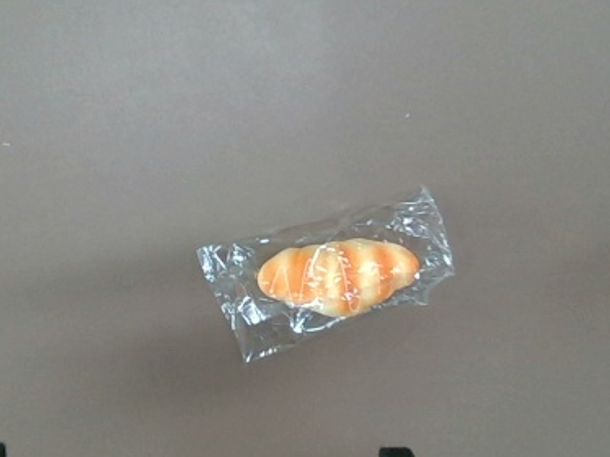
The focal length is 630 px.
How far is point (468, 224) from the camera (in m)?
0.55
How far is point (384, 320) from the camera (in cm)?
56.2
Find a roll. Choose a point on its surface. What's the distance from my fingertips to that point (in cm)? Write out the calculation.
Where the fingertips would meet: at (187, 423), depth ≈ 16.3 cm
Roll: at (331, 276), depth ≈ 52.3 cm
Ahead = object depth − fingertip depth = 52.3 − 16.3 = 36.0 cm
Right of the fingertips ≈ 9.3 cm
Down from the fingertips ≈ -0.6 cm
Total distance = √(ahead² + right² + down²) = √(36.0² + 9.3² + (-0.6)²) = 37.2 cm
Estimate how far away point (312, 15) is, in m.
0.52
